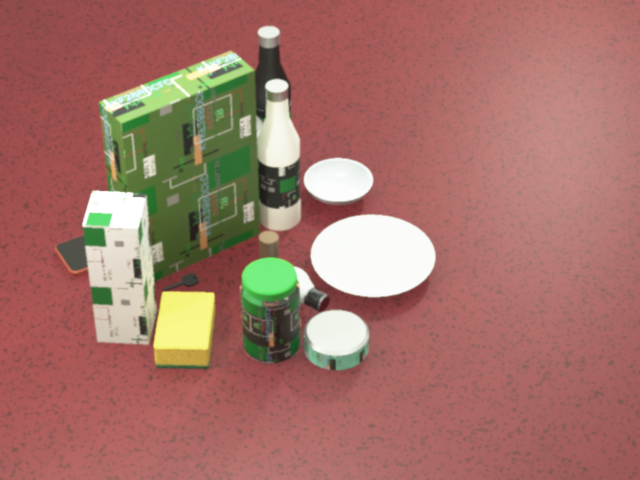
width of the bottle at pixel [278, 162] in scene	0.06 m
